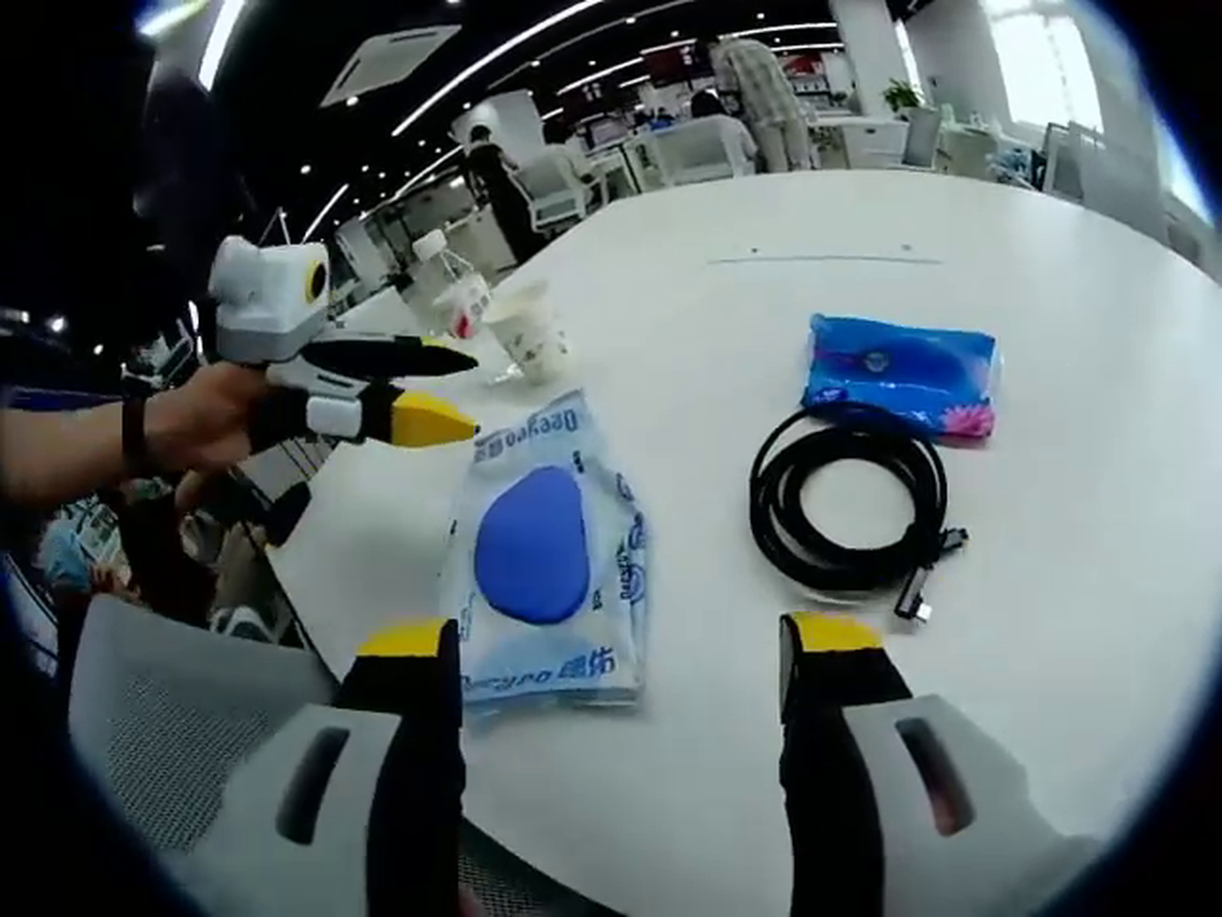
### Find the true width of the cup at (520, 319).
About 2.0 inches

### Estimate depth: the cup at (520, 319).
About 12.5 inches

